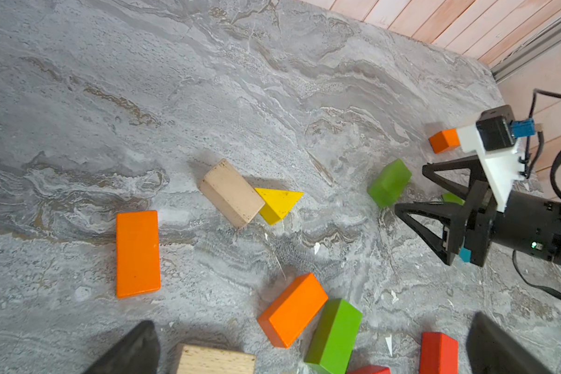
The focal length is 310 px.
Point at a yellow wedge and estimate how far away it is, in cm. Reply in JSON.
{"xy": [277, 203], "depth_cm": 31.6}
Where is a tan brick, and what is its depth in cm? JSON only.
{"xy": [231, 192], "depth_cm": 29.6}
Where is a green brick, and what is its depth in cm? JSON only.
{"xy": [390, 181], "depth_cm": 40.3}
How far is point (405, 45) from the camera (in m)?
0.616
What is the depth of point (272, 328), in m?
0.272
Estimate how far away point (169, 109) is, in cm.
32.6
